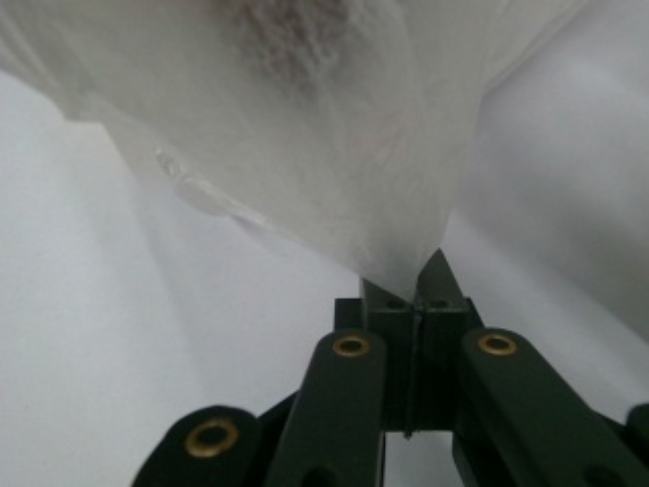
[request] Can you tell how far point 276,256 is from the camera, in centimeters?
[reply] 13.0 centimeters
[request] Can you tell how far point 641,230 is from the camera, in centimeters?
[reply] 10.2 centimeters
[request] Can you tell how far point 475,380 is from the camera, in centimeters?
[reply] 6.2 centimeters
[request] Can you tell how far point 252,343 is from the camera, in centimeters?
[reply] 12.3 centimeters
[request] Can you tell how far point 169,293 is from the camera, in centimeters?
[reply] 13.8 centimeters
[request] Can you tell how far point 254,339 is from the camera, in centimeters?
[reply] 12.3 centimeters
